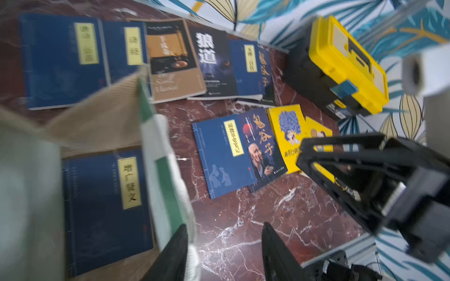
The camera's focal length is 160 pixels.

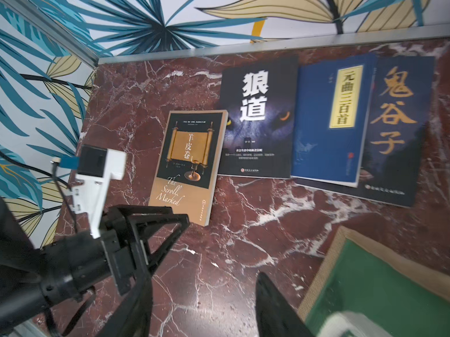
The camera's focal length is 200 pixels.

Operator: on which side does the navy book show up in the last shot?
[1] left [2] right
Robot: 2
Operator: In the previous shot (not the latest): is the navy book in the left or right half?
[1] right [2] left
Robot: 2
